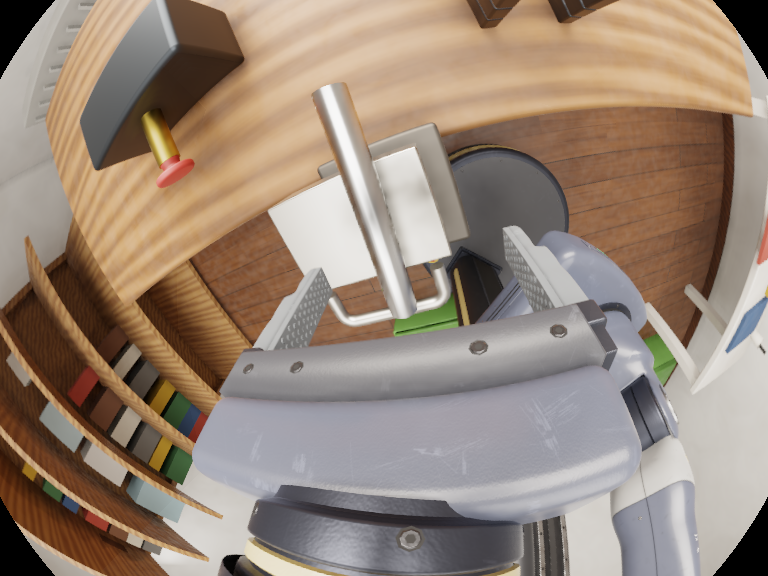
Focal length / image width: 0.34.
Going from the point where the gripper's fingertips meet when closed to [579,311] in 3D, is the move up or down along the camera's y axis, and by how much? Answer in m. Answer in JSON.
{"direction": "down", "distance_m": 0.022}

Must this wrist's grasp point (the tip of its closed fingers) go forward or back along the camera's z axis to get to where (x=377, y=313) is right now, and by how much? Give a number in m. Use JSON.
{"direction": "forward", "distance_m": 0.088}

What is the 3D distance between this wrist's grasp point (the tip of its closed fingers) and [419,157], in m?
0.075

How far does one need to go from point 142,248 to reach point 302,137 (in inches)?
16.84

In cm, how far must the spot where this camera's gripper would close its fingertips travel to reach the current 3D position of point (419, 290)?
115.8

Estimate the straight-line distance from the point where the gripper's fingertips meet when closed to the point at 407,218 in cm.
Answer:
5.1

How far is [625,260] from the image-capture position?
1.028 metres

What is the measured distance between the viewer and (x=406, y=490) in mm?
36

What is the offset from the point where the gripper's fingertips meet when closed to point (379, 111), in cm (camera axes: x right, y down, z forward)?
(-2.1, -17.1, 8.1)

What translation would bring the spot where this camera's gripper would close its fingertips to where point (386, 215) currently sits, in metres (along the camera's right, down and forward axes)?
(-0.015, -0.033, 0.020)

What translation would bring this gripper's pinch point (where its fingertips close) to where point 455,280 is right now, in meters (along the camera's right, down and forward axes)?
(0.215, -0.008, 0.675)

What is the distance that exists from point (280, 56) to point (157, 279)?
493 mm

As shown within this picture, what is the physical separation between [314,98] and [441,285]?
0.169m

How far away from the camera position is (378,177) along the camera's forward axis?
167 mm

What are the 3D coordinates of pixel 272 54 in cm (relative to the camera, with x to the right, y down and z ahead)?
(-12.7, -26.6, 19.7)

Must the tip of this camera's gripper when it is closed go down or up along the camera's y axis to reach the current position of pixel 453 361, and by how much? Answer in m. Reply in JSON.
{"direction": "down", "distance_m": 0.033}

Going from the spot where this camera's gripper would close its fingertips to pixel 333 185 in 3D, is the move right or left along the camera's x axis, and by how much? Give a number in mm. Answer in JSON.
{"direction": "left", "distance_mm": 53}

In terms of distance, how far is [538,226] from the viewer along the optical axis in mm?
786

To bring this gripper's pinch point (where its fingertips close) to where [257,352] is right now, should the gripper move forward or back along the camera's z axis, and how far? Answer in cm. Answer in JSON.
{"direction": "back", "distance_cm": 7.1}

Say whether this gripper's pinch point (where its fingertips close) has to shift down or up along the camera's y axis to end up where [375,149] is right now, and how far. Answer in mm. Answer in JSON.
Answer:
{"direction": "up", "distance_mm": 107}
